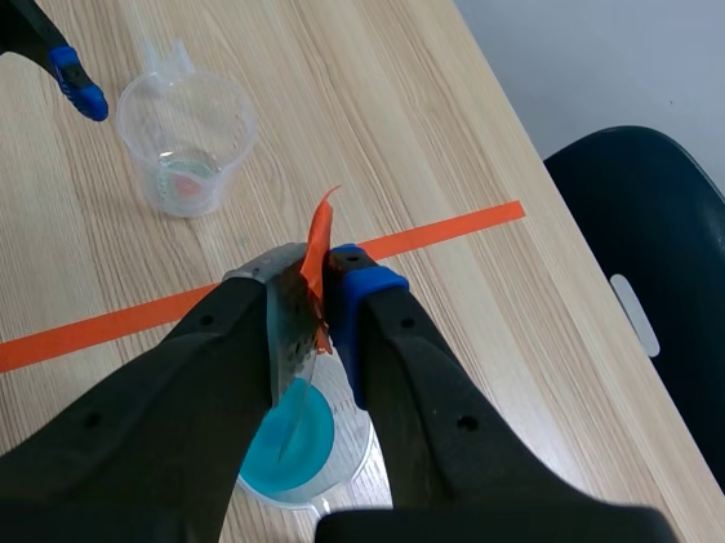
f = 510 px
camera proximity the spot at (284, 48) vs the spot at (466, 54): the spot at (284, 48)
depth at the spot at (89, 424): 65 millimeters
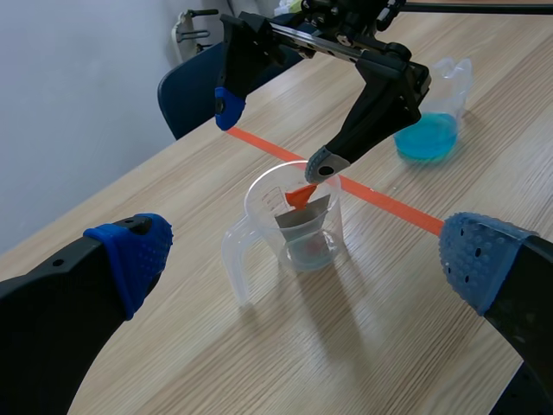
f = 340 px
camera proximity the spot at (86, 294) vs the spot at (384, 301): the spot at (86, 294)
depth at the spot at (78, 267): 76 millimeters
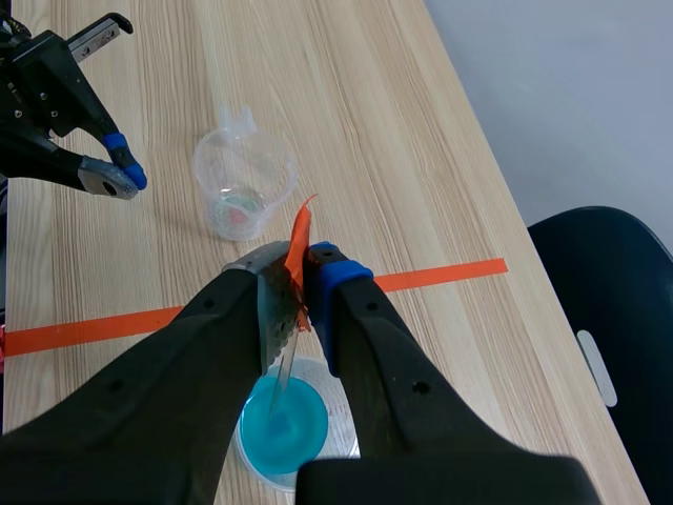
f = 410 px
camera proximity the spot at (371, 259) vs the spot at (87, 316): the spot at (87, 316)
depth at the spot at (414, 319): 463 millimeters
